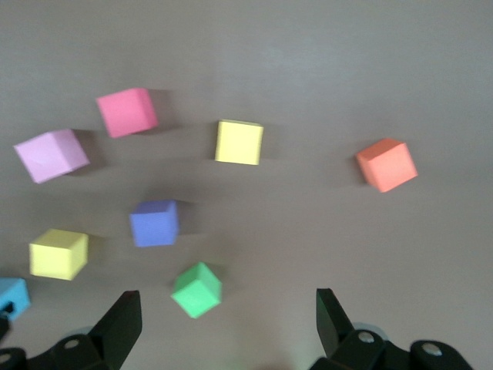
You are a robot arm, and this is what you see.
- Splitting the image down the middle, would the left piece hold more or less of the yellow cube near column 58, row 252 than the right piece?
(A) less (B) more
- B
- Suppose the pink block near column 127, row 111 is rotated so it points at the pink cube near column 51, row 154. Does it then point left or right in the camera's view?
(A) left (B) right
- A
- Which side of the pink block near column 127, row 111, right or left in the camera view, faces away from the pink cube near column 51, row 154?
(A) right (B) left
- A
